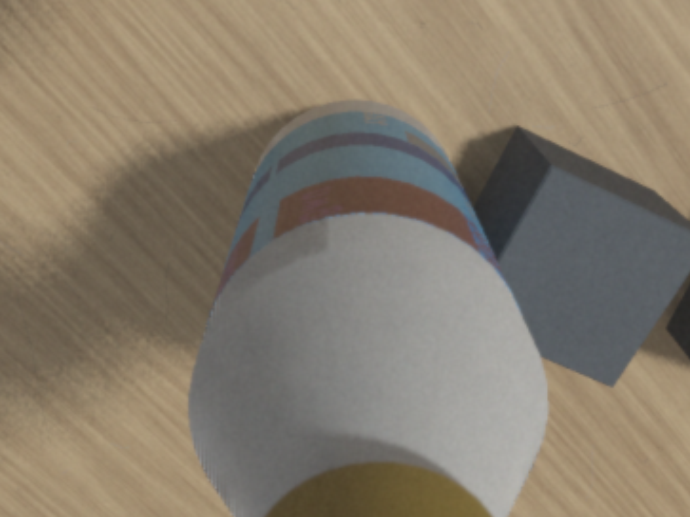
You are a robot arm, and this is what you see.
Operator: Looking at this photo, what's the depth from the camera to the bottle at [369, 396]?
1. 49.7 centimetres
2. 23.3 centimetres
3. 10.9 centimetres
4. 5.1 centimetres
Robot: 3. 10.9 centimetres
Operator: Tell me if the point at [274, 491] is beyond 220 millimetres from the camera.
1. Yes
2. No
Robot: 2. No
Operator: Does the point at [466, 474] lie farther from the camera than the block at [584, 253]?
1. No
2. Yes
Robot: 1. No
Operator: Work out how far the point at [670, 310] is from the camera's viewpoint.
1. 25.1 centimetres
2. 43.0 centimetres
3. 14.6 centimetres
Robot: 1. 25.1 centimetres
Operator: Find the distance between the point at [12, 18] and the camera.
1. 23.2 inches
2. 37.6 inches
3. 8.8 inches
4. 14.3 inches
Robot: 3. 8.8 inches
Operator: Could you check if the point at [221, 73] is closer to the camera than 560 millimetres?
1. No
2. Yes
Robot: 2. Yes
